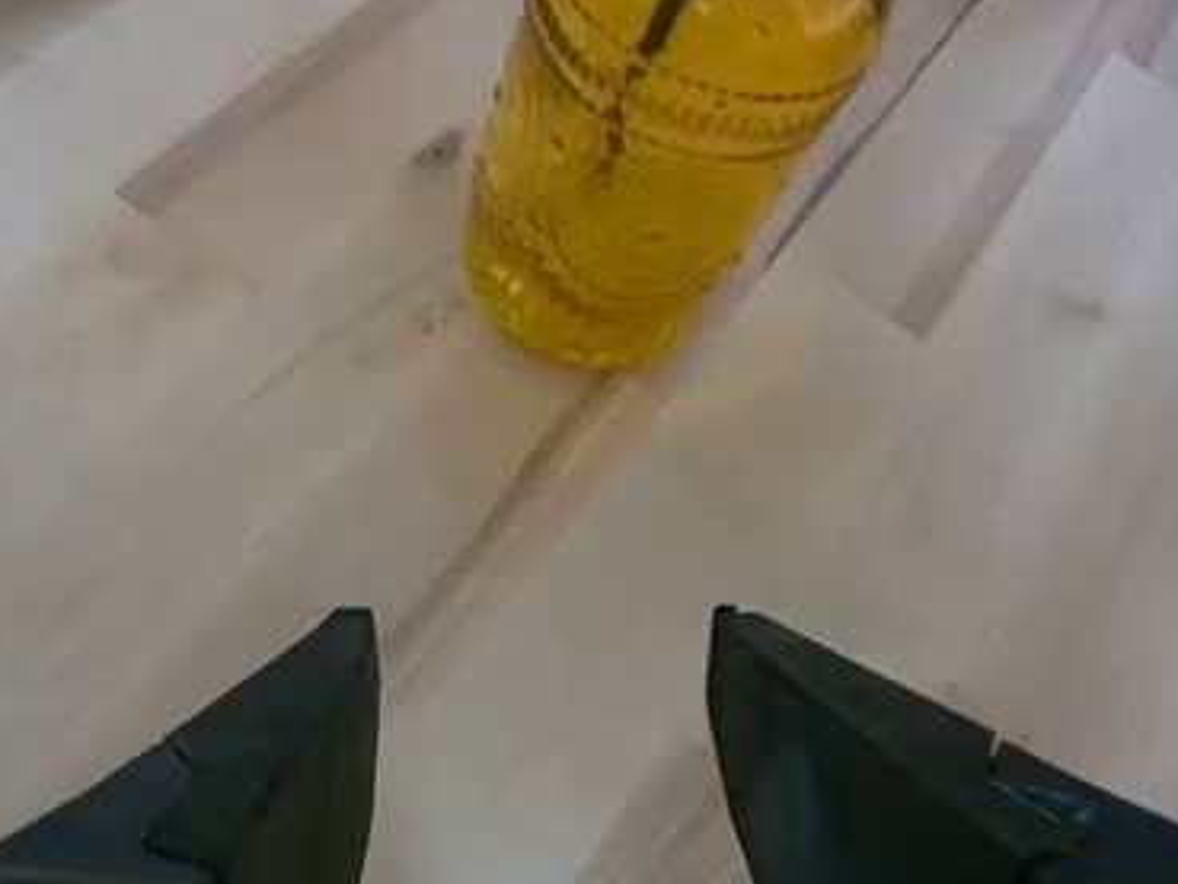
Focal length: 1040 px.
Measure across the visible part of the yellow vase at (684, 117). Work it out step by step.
True size ~ 5.8 cm
Endpoints: (508, 67), (803, 151)
Size in the image = sqrt((803 - 508)**2 + (151 - 67)**2) = 307 px
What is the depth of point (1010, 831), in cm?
6.1
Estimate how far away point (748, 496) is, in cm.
23.9
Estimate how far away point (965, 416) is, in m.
0.26
